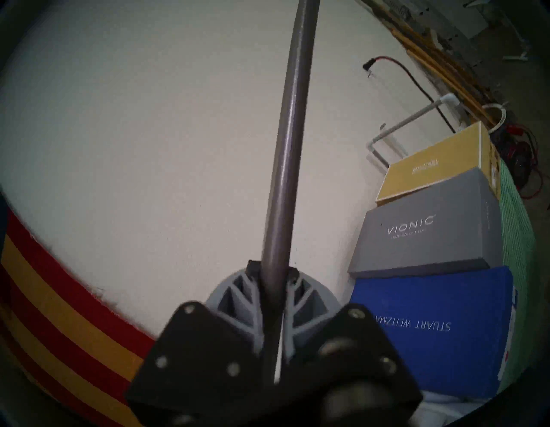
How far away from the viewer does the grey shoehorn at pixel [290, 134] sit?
126 mm
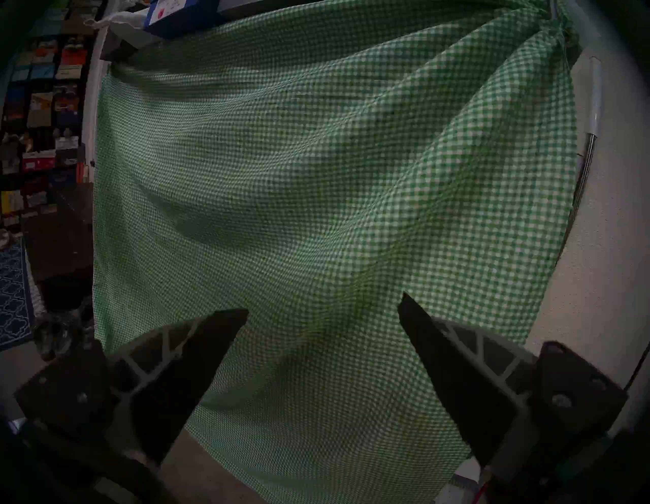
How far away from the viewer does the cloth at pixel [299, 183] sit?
254 mm
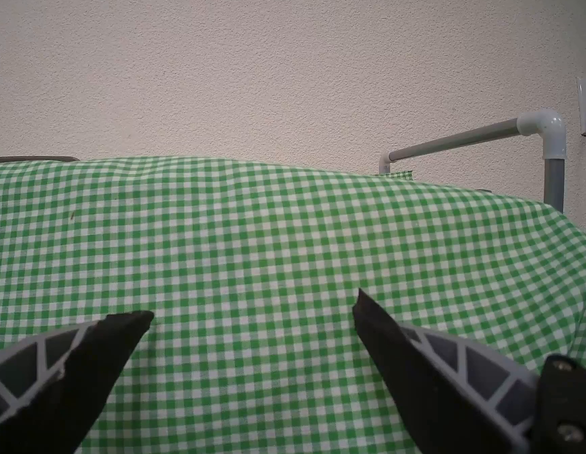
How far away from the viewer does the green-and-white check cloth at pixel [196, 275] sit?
128 mm
